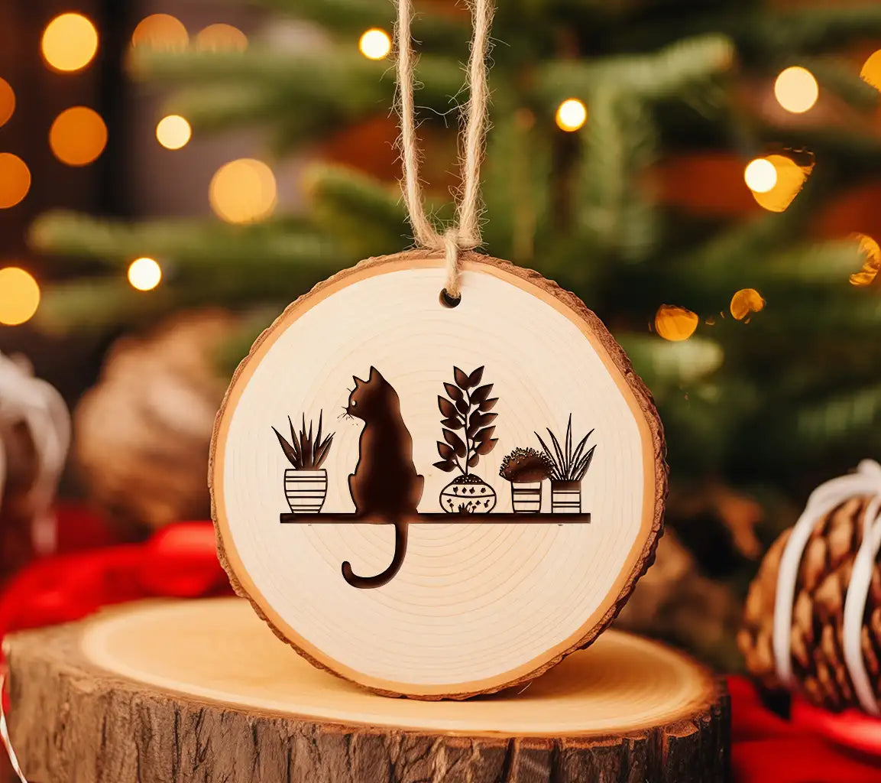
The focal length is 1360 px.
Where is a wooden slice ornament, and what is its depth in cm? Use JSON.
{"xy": [436, 477], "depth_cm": 26.3}
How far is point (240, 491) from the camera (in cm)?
26.5
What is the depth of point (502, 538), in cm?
26.2
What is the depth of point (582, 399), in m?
0.261
